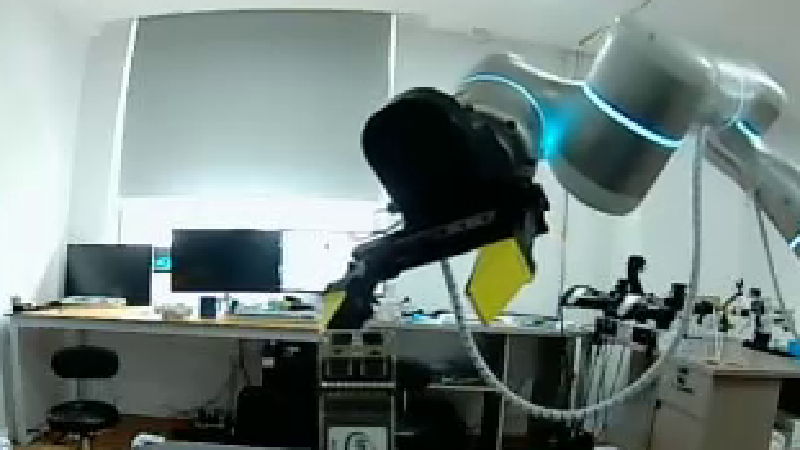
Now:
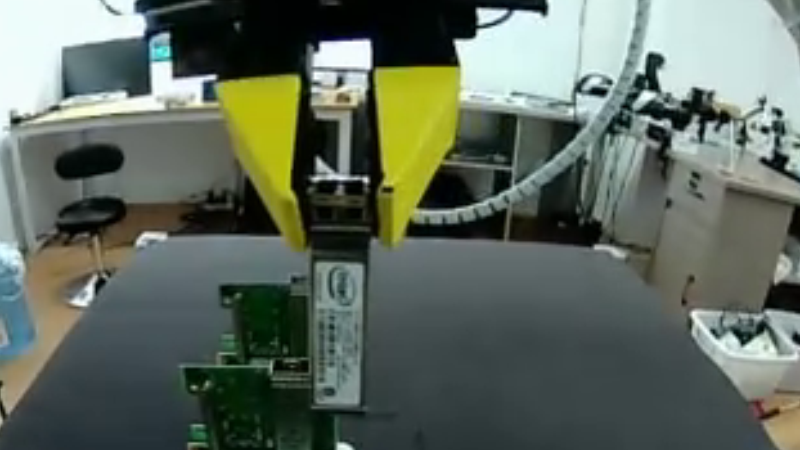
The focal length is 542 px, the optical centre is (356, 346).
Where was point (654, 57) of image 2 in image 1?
[635, 260]
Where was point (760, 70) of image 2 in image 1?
[735, 255]
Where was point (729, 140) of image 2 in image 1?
[712, 329]
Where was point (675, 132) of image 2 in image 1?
[659, 331]
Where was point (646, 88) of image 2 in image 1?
[629, 292]
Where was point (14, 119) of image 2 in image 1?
[15, 306]
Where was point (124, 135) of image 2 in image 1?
[121, 341]
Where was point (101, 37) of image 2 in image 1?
[106, 239]
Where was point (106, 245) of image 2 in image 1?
out of view
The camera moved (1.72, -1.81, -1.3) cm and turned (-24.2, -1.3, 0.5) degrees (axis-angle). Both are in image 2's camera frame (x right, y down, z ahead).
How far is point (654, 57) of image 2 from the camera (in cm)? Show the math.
In image 1: (635, 260)
Lens distortion: too large to triangulate
Estimated depth ≈ 178.8 cm
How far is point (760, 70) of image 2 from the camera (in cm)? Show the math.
In image 1: (735, 255)
Lens distortion: too large to triangulate
Estimated depth ≈ 229.0 cm
